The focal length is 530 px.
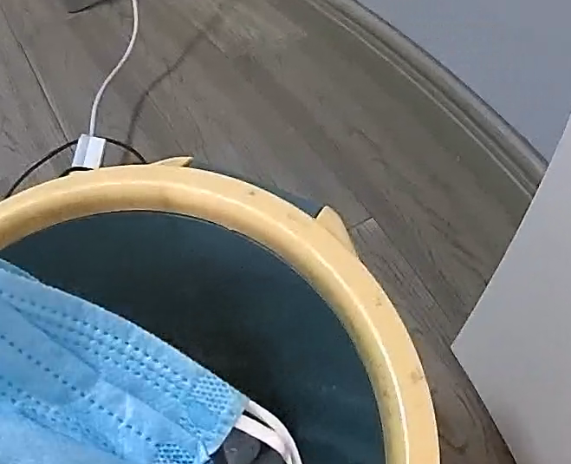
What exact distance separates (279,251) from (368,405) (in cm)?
6.9

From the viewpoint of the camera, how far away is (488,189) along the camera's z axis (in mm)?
543

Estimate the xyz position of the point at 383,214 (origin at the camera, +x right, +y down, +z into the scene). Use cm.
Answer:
(9.9, -1.9, 53.4)

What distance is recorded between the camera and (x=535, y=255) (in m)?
0.283

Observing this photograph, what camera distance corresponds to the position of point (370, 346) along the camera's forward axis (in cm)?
18.4

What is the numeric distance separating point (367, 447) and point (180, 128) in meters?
0.497

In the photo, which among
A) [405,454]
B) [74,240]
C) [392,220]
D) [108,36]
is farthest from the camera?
[108,36]

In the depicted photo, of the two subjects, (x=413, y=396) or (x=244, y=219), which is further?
(x=244, y=219)

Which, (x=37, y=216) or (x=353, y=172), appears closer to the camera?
(x=37, y=216)

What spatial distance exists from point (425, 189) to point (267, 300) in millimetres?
354

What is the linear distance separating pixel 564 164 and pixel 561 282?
6.9cm

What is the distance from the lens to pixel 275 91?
2.105 feet

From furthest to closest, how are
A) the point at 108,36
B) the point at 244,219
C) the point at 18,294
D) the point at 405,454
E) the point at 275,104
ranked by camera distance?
the point at 108,36, the point at 275,104, the point at 244,219, the point at 405,454, the point at 18,294

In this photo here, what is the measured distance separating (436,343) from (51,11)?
0.805m

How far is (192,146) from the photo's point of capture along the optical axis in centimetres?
59.8

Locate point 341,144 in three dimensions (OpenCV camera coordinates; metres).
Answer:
(0.065, -0.097, 0.587)

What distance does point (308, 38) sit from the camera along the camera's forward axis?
69.7 cm

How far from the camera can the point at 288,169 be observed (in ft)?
1.871

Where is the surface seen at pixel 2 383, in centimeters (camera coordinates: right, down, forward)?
(-5.4, 2.8, 8.8)

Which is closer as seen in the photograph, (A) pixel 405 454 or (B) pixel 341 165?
(A) pixel 405 454

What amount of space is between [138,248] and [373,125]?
41.5 cm

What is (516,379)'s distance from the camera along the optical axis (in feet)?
1.146

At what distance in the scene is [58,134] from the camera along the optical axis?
63.2 cm
